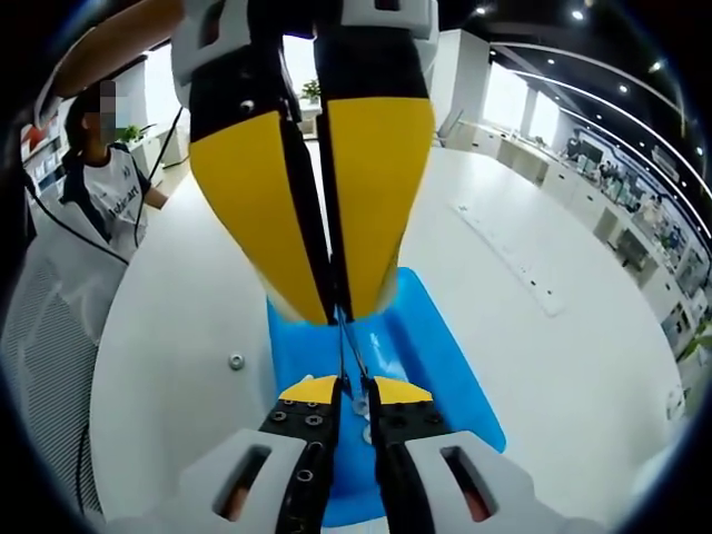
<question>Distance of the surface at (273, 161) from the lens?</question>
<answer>37mm</answer>
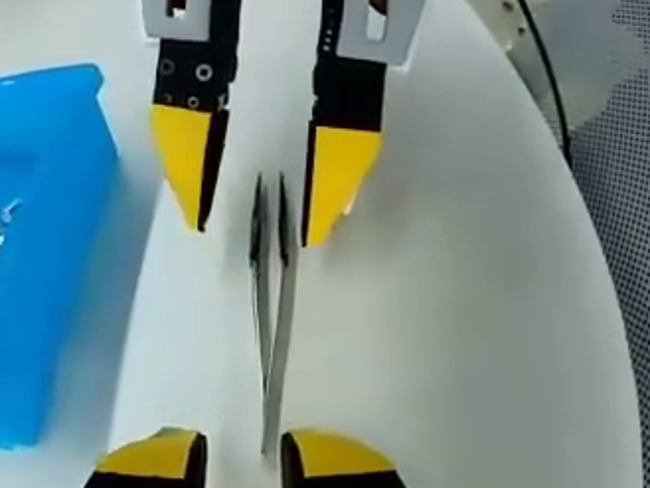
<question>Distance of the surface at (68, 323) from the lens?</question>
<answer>145mm</answer>
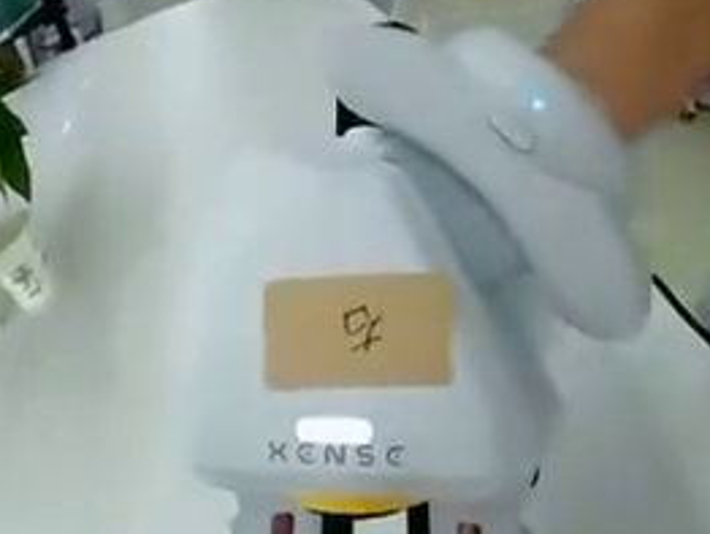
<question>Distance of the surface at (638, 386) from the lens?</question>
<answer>333mm</answer>
